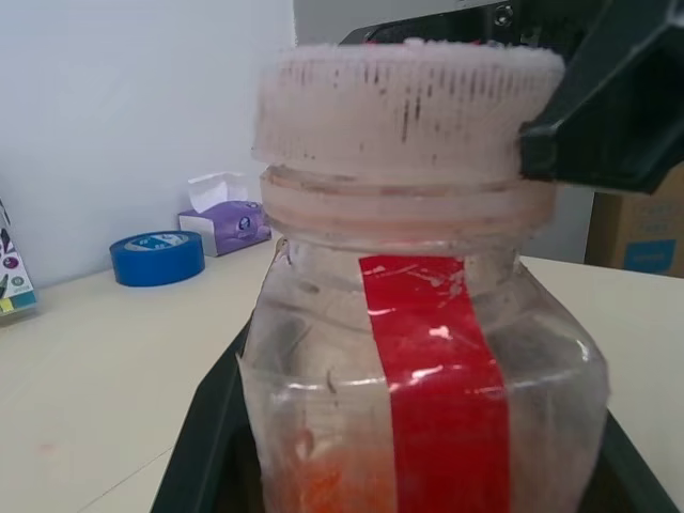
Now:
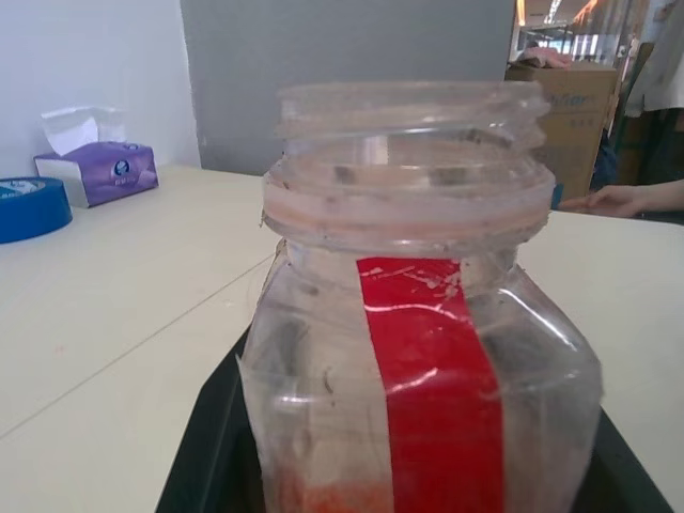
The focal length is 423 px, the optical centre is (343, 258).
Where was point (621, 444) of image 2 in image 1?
on the gripper
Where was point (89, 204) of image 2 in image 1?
[217, 254]
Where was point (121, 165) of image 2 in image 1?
[244, 221]
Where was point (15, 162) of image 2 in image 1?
[163, 218]
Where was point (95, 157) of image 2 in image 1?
[225, 214]
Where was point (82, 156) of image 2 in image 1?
[215, 214]
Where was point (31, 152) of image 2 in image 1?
[176, 210]
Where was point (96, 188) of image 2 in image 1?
[224, 240]
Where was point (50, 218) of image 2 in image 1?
[189, 266]
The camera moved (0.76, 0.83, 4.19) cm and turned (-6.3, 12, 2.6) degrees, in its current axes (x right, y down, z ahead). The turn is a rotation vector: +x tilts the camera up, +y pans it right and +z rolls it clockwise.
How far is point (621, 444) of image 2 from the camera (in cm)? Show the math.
Same point in image 1: it moves with the camera, so can't triangulate
Estimated depth: about 6.8 cm
